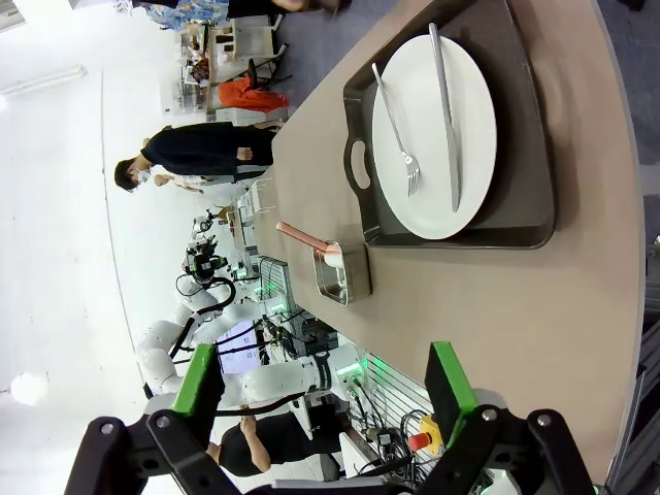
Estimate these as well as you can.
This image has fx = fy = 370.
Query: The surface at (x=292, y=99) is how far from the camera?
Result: about 3.71 meters
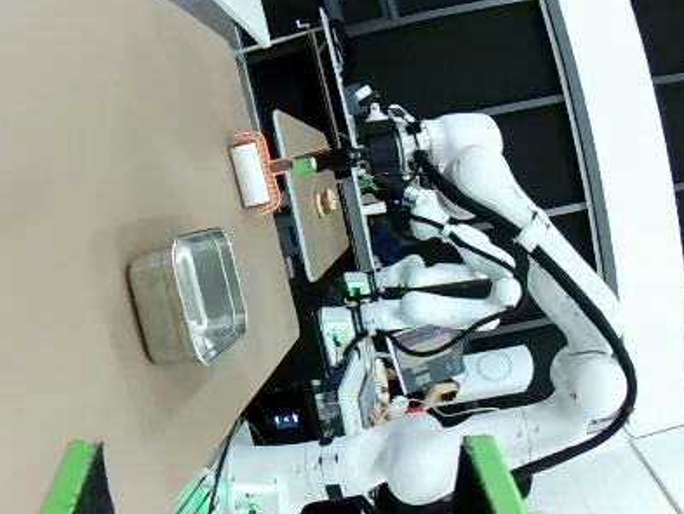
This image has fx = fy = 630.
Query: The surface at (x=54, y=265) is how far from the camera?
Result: about 0.45 meters
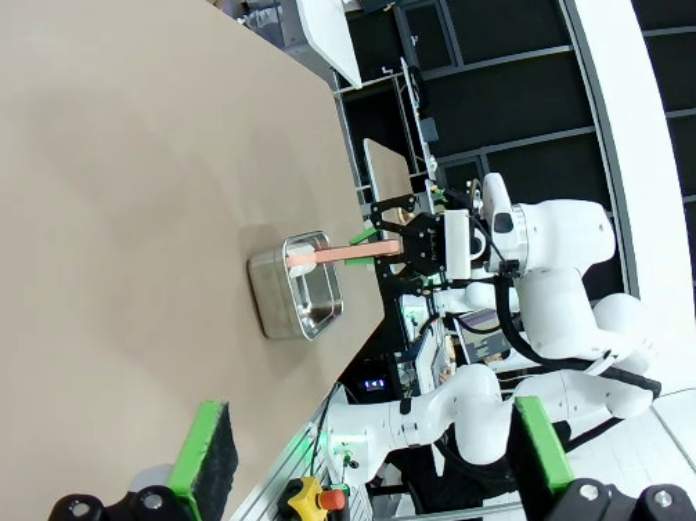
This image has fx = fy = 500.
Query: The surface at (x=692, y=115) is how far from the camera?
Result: about 3.32 meters
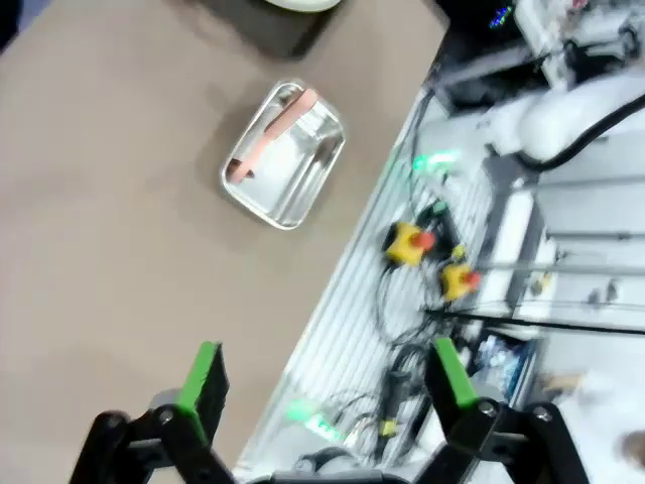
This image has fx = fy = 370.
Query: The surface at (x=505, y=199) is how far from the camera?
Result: about 1.12 meters
